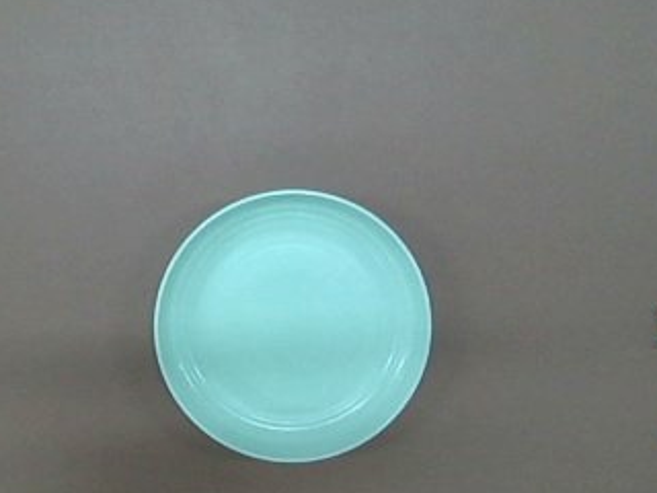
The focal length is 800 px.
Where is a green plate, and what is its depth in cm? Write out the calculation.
Pixel: (294, 325)
Edge pixels: (195, 423), (388, 230)
Size in the image = √((388 − 195)² + (423 − 230)²) = 273 px
Physical size ≈ 19.6 cm
Depth = focal length × physical size ÷ size in the image = 800 × 19.6 ÷ 273 = 57.4 cm
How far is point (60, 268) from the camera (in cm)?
58.7
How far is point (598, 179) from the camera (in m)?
0.575
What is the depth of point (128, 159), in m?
0.575
